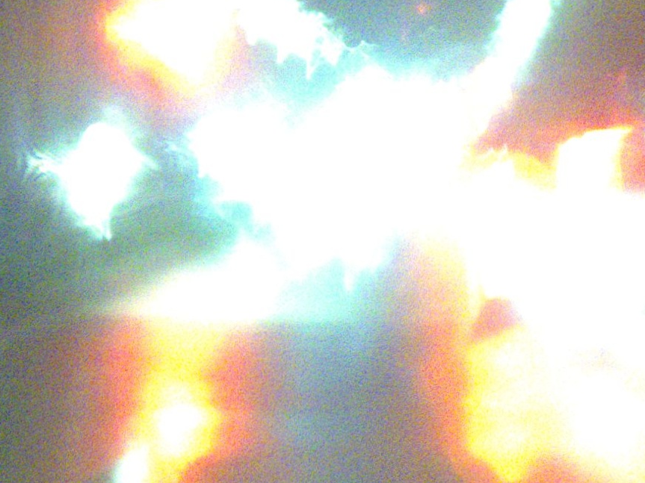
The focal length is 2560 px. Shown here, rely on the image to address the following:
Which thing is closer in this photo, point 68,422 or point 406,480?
point 406,480

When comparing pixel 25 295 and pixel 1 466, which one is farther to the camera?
pixel 25 295

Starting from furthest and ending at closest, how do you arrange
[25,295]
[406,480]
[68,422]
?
1. [25,295]
2. [68,422]
3. [406,480]

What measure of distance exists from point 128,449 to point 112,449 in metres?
0.16

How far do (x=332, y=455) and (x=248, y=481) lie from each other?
1.07 m

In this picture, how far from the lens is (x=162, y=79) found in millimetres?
41702

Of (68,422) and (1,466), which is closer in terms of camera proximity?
(1,466)

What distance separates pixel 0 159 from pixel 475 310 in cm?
675

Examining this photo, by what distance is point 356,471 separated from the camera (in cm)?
1312

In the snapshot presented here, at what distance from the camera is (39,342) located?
20484 millimetres

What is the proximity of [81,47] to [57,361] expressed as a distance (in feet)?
49.1

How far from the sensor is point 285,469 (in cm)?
1296

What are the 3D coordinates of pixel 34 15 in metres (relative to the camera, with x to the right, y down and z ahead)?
(-3.35, -2.63, 29.73)

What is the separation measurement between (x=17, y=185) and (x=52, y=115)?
9.45 ft

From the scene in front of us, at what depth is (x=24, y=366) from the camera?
1913 cm

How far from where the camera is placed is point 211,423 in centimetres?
1562

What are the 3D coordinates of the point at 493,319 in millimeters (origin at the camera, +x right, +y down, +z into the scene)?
(1549, 700, 23406)

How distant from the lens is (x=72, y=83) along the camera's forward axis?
32.6 m

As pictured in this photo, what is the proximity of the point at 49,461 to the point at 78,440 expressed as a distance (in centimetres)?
78

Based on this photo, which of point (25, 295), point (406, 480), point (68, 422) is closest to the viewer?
point (406, 480)

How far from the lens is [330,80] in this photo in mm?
75054

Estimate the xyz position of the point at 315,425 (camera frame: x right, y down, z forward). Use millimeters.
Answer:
(-43, 1110, 15580)

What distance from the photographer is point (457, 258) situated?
23.4 m
